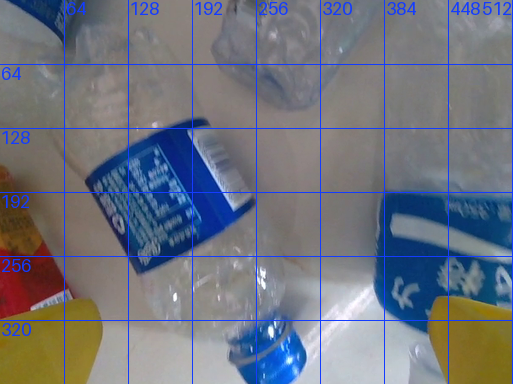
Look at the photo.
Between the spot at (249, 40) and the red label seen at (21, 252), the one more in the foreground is the spot at (249, 40).
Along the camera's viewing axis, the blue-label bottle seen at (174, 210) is 113 millimeters out.
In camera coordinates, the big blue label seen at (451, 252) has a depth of 100 millimeters.
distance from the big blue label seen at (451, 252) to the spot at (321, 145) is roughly 79 millimeters
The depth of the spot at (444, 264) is 101 millimeters.
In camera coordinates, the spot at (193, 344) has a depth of 176 millimeters.
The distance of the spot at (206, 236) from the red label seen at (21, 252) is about 96 millimeters.
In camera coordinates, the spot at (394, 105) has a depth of 156 millimeters.
